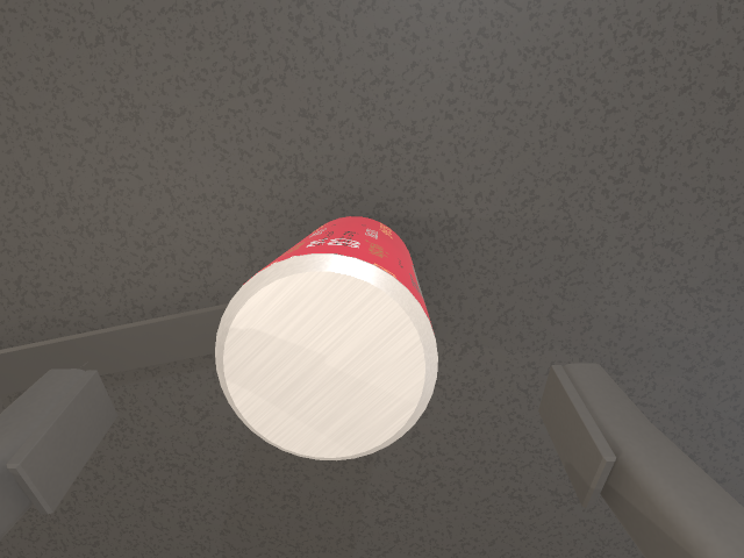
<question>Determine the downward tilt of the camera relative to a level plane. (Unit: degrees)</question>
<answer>76 degrees</answer>
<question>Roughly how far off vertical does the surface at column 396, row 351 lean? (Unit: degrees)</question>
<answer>90 degrees</answer>
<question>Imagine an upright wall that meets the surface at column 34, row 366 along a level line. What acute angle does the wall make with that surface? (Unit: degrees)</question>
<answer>90 degrees</answer>
